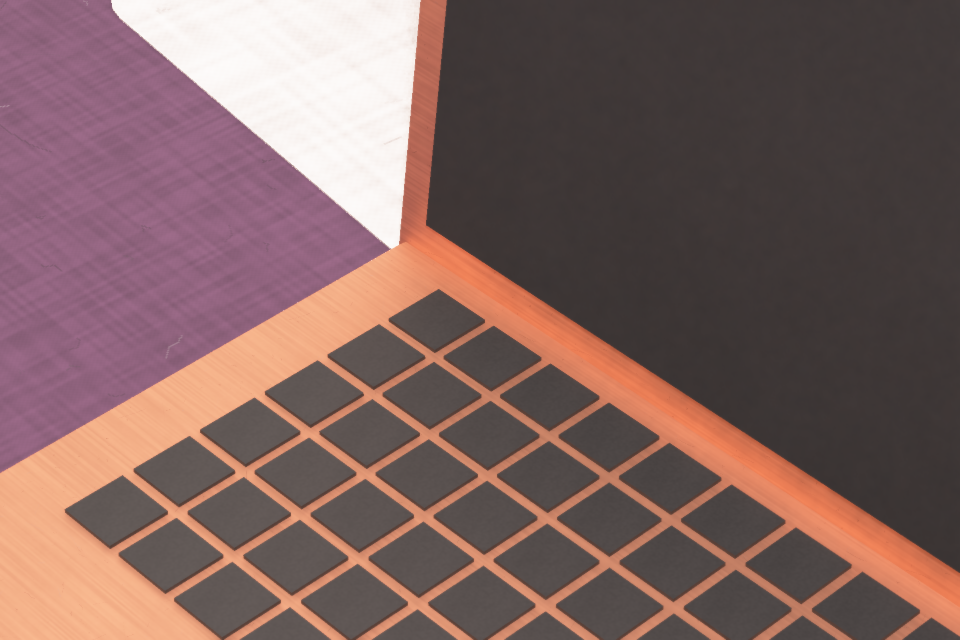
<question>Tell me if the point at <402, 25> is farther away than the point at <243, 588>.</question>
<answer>Yes</answer>
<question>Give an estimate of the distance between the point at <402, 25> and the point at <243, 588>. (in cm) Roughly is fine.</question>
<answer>~23 cm</answer>
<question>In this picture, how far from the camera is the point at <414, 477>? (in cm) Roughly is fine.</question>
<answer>Estimated at 67 cm.</answer>
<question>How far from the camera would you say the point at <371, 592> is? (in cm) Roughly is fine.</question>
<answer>Estimated at 64 cm.</answer>
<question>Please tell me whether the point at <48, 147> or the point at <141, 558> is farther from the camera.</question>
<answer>Looks like the point at <48, 147>.</answer>
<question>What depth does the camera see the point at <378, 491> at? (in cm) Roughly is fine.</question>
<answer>It's about 66 cm away.</answer>
